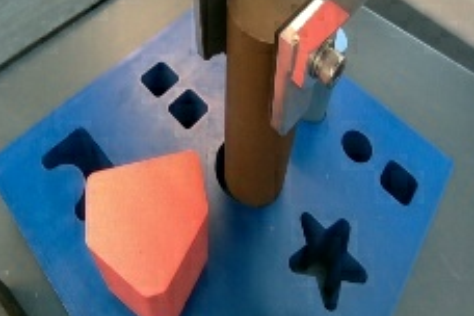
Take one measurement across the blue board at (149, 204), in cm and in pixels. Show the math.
Real size ≈ 24.9 cm
Opposite edges: (11, 146), (394, 307)
Apparent size = √((394 − 11)² + (307 − 146)²) = 415 px
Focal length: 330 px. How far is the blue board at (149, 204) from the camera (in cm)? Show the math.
Depth = focal length × real size ÷ apparent size = 330 × 24.9 ÷ 415 = 19.8 cm
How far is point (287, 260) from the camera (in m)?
0.190
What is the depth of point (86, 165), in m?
0.241
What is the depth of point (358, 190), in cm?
21.8
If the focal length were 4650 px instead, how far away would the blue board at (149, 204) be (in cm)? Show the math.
Depth = focal length × real size ÷ apparent size = 4650 × 24.9 ÷ 415 = 279.0 cm
